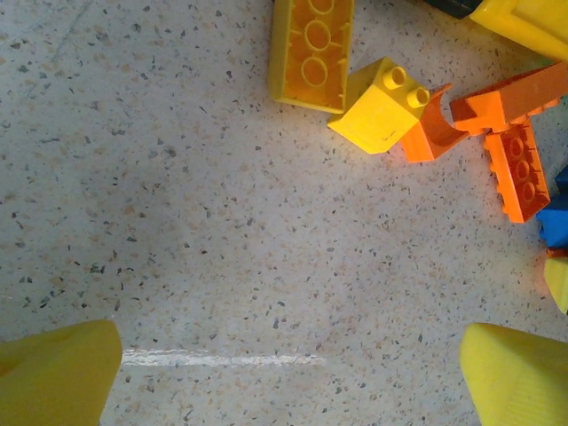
Drag the orange lego at column 516, row 161 horizontally toward the nearest side edge of the frame. Which of its sides is at the back, left or right? Answer: left
To keep clear of the yellow cube at column 387, row 102, should the operator jog the gripper to the left or right, as seen in the camera image? Answer: left
